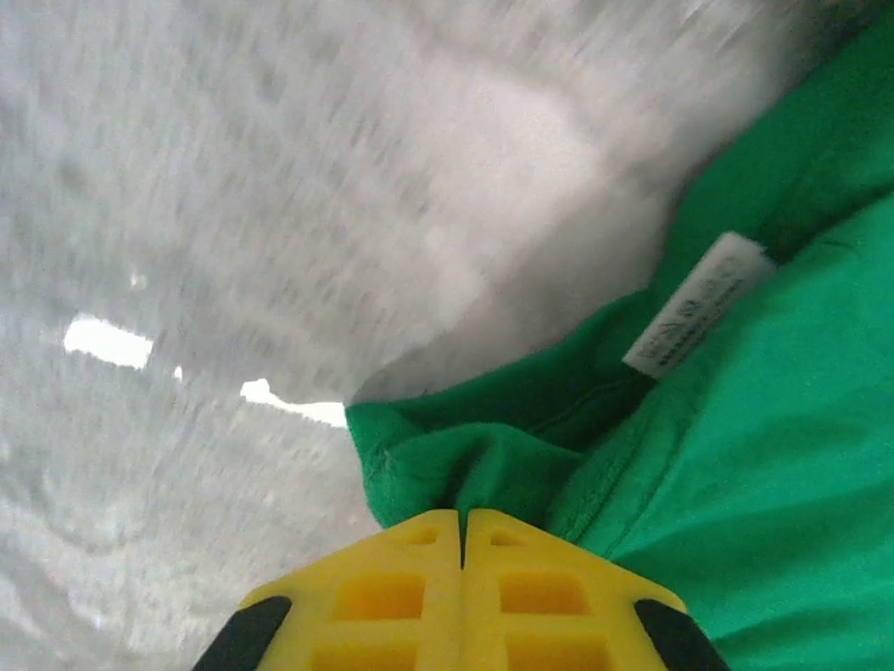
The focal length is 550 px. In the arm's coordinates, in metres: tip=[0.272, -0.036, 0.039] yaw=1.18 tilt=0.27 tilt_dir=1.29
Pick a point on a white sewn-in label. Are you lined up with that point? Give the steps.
White sewn-in label: at (699, 322)
Going straight down, the gripper lands at: (425, 444)
Gap right in the picture ~ 0.054 m
Gap up in the picture ~ 0.028 m
Picture right, in the arm's axes = (cos(yaw), sin(yaw)) = (cos(1.18), sin(1.18)) = (0.381, 0.925)
Picture up, in the arm's axes = (-sin(yaw), cos(yaw)) = (-0.925, 0.381)
Move = gap right * picture right + gap up * picture up = 0.054 * (0.381, 0.925) + 0.028 * (-0.925, 0.381) = (-0.005, 0.061) m
Goal = tip + move = (0.272, -0.036) + (-0.005, 0.061) = (0.267, 0.025) m
Distance to move = sqrt((-0.005)**2 + 0.061**2) = 0.061 m
Lined up (within 0.02 m)? 0.061 >= 0.02, so no
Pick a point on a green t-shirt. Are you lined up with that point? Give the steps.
Green t-shirt: at (755, 463)
Going straight down, the gripper lands at: (425, 444)
Gap right in the picture ~ 0.060 m
Gap up in the picture ~ 0.003 m
Picture right, in the arm's axes = (cos(yaw), sin(yaw)) = (cos(1.18), sin(1.18)) = (0.381, 0.925)
Picture up, in the arm's axes = (-sin(yaw), cos(yaw)) = (-0.925, 0.381)
Move = gap right * picture right + gap up * picture up = 0.060 * (0.381, 0.925) + 0.003 * (-0.925, 0.381) = (0.020, 0.057) m
Goal = tip + move = (0.272, -0.036) + (0.020, 0.057) = (0.292, 0.021) m
Distance to move = sqrt(0.020**2 + 0.057**2) = 0.060 m
Lined up (within 0.02 m)? 0.060 >= 0.02, so no
